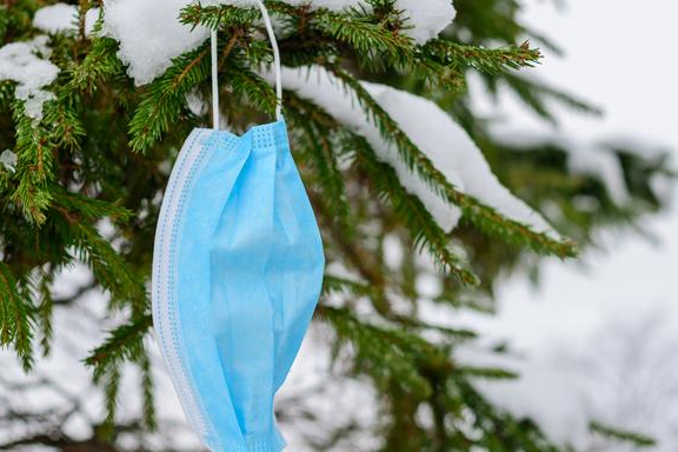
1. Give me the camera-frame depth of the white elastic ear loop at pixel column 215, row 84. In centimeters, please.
53.3
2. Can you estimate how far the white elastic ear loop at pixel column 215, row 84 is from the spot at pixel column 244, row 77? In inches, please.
1.4
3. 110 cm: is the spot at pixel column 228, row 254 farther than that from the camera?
No.
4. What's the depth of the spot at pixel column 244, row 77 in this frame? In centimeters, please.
56.4
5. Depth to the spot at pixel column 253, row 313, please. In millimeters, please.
521
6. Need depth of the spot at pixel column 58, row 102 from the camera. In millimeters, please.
547
